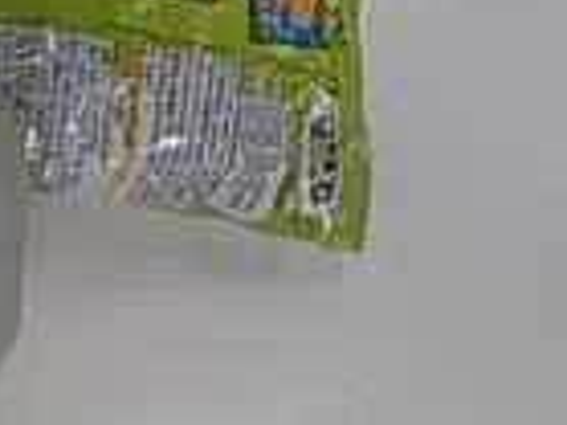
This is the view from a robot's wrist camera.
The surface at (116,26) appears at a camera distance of 28 centimetres.
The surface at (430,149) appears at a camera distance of 46 centimetres.
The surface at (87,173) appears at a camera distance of 28 centimetres.
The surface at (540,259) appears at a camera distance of 52 centimetres.
